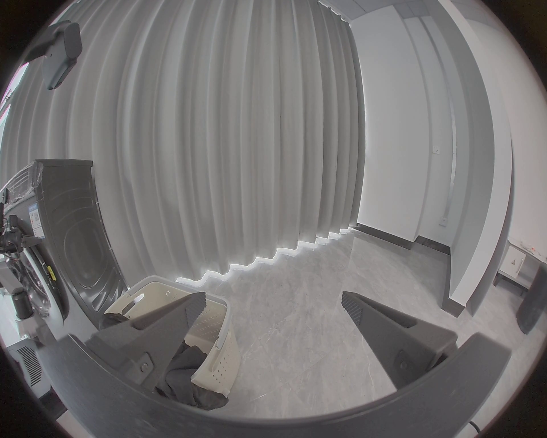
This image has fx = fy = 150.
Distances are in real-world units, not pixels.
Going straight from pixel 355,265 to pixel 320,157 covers ninety-one centimetres.
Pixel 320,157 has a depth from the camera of one hundred eleven centimetres.
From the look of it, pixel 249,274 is one hundred one centimetres from the camera.
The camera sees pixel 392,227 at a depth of one hundred thirty-five centimetres.
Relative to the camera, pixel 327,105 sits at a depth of one hundred three centimetres.
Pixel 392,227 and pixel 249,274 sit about one hundred fifty-three centimetres from each other.
